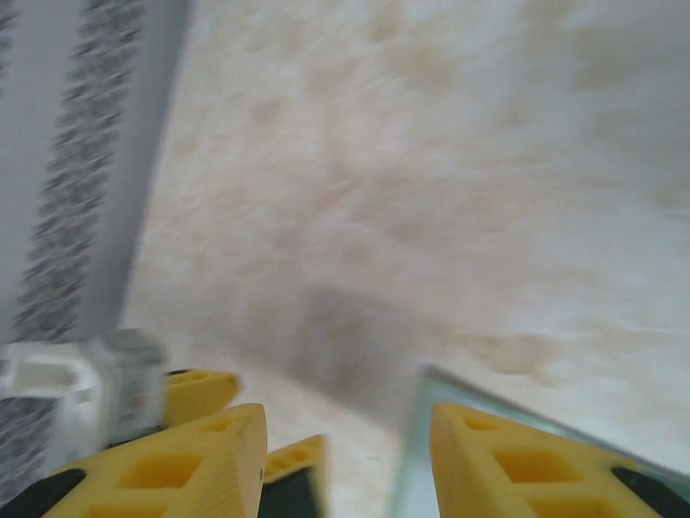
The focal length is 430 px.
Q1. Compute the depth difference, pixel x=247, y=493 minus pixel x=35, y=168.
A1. Roughly -450 millimetres

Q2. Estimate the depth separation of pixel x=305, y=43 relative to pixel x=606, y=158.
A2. Roughly 175 millimetres

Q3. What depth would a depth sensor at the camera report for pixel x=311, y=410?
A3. Roughly 341 millimetres

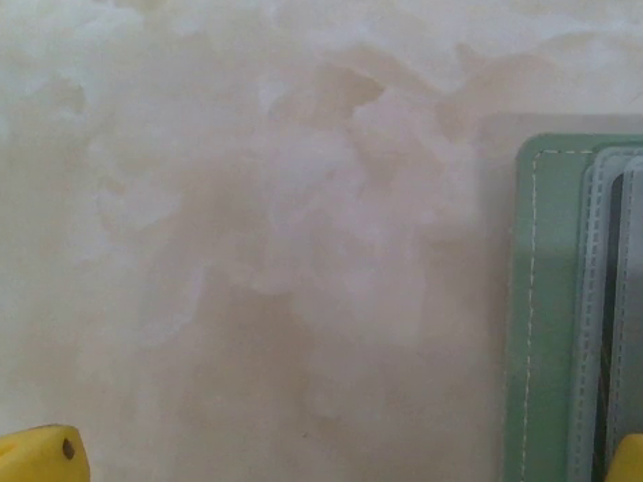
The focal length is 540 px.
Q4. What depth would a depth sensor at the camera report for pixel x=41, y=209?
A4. Roughly 128 millimetres

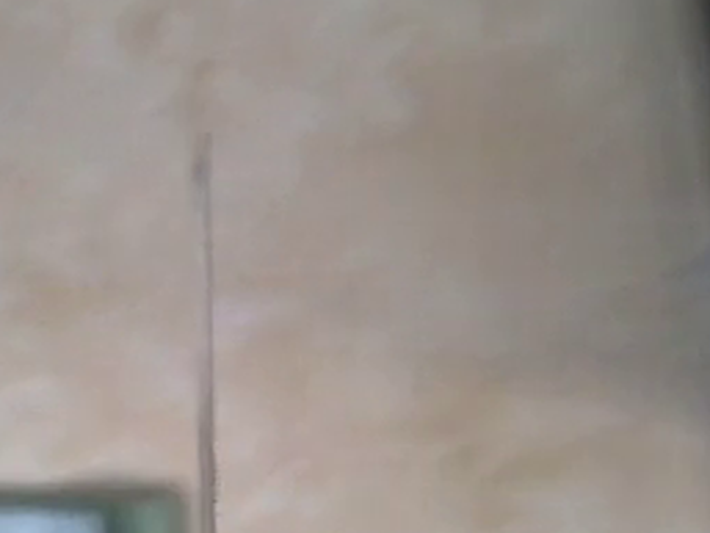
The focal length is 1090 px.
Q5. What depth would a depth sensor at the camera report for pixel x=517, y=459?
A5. Roughly 241 millimetres

